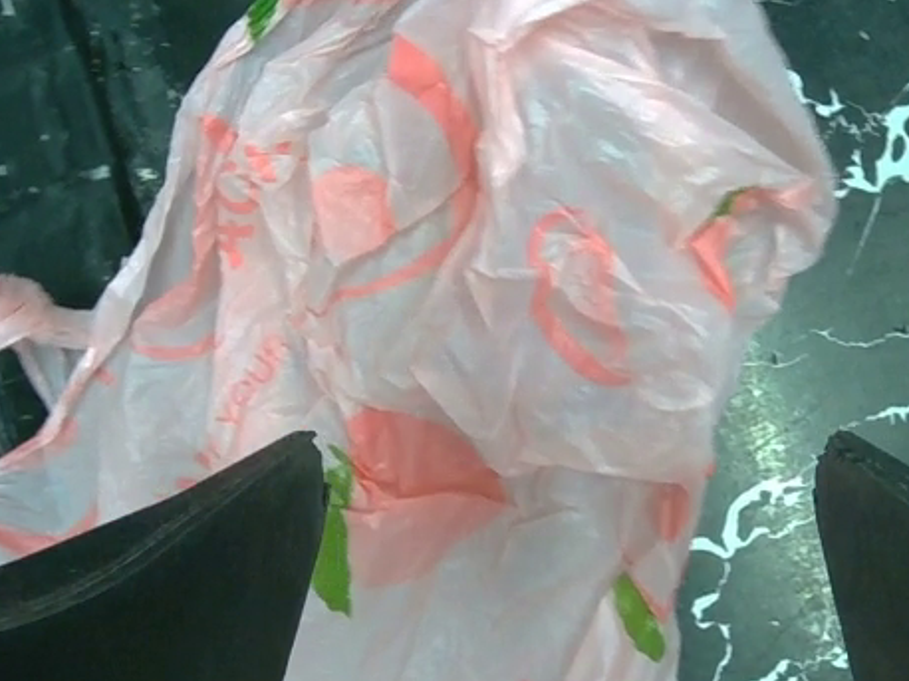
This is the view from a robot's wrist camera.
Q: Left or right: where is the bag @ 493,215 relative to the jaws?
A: left
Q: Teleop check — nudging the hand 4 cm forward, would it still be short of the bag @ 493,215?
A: yes
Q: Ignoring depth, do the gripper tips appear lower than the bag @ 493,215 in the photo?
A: yes
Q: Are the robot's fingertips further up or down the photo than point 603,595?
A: up
